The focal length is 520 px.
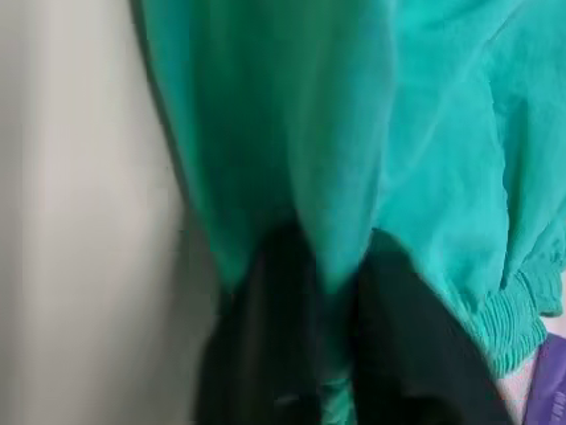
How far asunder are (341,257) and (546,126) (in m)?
0.097

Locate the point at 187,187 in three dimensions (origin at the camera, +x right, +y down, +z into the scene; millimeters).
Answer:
(-15, -4, 80)

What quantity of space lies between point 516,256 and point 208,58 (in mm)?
109

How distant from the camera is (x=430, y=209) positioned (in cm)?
11.5

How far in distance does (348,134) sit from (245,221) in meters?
0.022

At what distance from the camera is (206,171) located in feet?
0.264

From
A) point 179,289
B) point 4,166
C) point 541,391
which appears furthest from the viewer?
point 541,391

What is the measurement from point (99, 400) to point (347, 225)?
1.75 inches

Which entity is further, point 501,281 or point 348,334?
point 501,281

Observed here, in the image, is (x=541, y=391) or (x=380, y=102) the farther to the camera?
(x=541, y=391)

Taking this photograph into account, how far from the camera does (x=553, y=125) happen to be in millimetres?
140

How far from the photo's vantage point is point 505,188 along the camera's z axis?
0.145 meters

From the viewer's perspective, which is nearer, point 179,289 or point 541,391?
point 179,289

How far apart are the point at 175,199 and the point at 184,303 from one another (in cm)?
1.9

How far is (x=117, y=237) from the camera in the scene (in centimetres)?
7.6

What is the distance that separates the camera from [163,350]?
0.086 m

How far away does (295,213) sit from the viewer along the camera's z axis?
7.9 centimetres

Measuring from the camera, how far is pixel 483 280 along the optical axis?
133 millimetres

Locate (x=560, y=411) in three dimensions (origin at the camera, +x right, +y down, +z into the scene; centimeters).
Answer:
(21.1, 15.1, 40.9)

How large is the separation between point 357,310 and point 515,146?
0.096 m

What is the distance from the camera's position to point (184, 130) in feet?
0.253

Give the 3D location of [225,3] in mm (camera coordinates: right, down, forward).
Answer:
(-8, -31, 75)

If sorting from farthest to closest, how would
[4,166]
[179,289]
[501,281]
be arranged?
[501,281] → [179,289] → [4,166]
